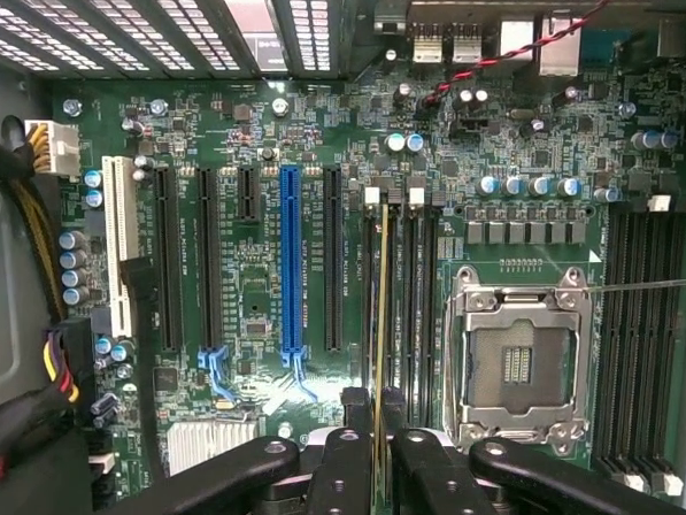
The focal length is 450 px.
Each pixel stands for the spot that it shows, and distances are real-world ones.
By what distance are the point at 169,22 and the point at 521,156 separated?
0.553ft

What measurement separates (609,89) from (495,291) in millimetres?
116

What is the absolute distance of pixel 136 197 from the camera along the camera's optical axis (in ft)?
0.736

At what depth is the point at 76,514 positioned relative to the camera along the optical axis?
205 millimetres

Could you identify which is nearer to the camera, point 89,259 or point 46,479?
point 46,479

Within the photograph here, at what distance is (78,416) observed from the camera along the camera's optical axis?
21.7cm

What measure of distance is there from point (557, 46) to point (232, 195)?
16.2 centimetres

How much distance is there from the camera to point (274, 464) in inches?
3.67

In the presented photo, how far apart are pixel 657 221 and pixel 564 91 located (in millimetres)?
82

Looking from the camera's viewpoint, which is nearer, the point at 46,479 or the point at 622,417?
the point at 46,479

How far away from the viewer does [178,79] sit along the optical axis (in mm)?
221

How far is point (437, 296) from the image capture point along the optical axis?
0.233m

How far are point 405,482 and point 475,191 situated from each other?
16.4cm

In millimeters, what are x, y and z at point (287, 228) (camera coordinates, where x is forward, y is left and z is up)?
(218, 27, 14)

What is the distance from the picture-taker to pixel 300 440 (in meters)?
0.239

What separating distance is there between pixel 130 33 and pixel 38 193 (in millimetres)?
91

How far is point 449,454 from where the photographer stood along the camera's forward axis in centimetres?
10.4

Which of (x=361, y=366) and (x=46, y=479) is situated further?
(x=361, y=366)

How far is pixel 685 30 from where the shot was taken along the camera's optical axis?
7.98 inches

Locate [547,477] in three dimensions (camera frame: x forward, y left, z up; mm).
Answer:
(89, -41, -44)

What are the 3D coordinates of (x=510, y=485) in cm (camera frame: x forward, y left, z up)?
(9.3, -3.5, -4.8)
